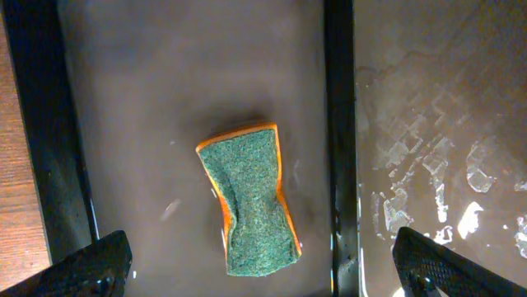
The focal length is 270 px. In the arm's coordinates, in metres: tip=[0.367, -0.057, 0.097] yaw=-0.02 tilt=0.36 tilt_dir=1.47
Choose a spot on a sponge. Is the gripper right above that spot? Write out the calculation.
Sponge: at (239, 155)
Where the gripper would land: (259, 189)
Error right in the picture ~ -0.012 m
Error up in the picture ~ 0.022 m
Picture right, in the arm's axes = (cos(yaw), sin(yaw)) = (cos(-0.02), sin(-0.02)) = (1.000, -0.020)
Picture up, in the arm's axes = (-sin(yaw), cos(yaw)) = (0.020, 1.000)
Move = error right * picture right + error up * picture up = -0.012 * (1.000, -0.020) + 0.022 * (0.020, 1.000) = (-0.012, 0.022) m
Goal = tip + move = (0.367, -0.057) + (-0.012, 0.022) = (0.355, -0.035) m
Distance to move = sqrt((-0.012)**2 + 0.022**2) = 0.025 m
Lined up (within 0.02 m)? 0.025 >= 0.02, so no
